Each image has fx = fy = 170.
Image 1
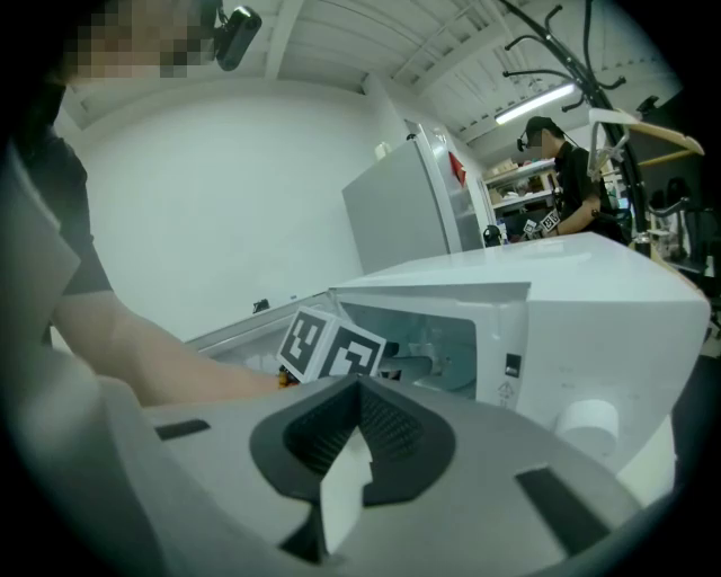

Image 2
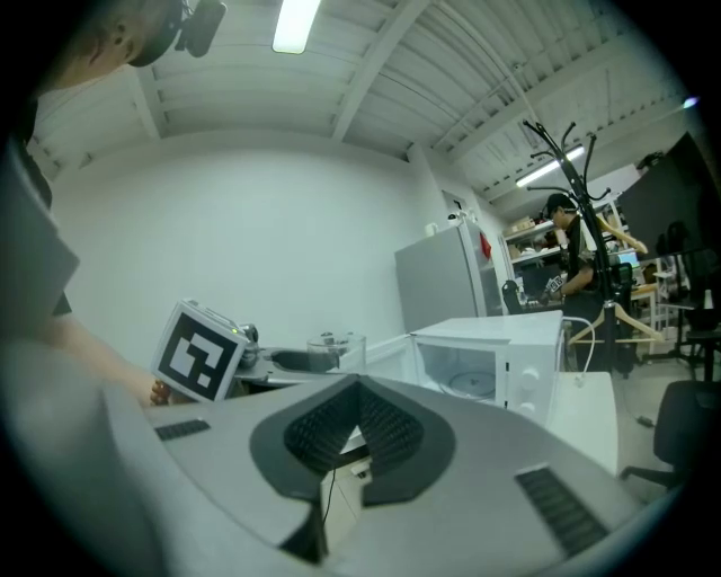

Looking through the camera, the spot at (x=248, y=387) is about 11.7 cm away.
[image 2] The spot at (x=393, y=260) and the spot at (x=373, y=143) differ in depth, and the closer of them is the spot at (x=393, y=260).
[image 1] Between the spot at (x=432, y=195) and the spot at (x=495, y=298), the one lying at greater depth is the spot at (x=432, y=195).
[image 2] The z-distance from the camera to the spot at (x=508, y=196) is 254.9 cm.
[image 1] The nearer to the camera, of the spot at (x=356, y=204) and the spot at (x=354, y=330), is the spot at (x=354, y=330).
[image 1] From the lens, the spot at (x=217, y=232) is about 66.2 cm away.
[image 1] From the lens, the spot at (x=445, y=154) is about 58.4 cm away.
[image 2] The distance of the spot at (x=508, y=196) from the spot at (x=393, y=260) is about 342.9 cm.
